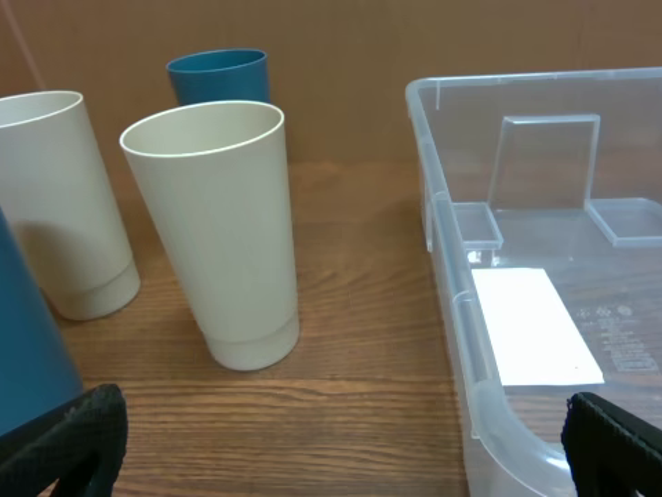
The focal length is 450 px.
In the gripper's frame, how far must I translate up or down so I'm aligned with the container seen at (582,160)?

Down by 4.0 cm

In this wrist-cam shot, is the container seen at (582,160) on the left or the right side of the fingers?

Right

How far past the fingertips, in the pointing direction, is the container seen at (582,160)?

35.3 cm

